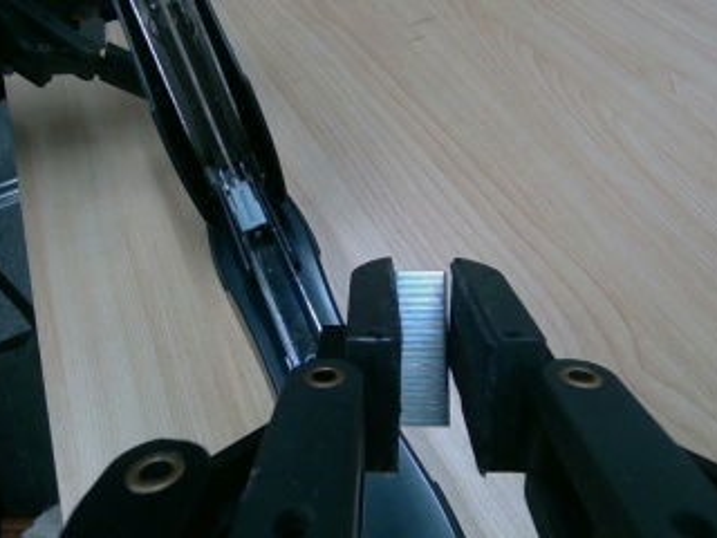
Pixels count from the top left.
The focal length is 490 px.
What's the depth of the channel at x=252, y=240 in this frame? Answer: I'd say 22.9 cm.
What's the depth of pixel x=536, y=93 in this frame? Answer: I'd say 32.8 cm.
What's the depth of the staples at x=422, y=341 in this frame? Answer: I'd say 9.9 cm.
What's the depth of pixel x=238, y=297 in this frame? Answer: I'd say 24.1 cm.
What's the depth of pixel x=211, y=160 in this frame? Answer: I'd say 24.5 cm.
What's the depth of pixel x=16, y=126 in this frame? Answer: I'd say 35.5 cm.
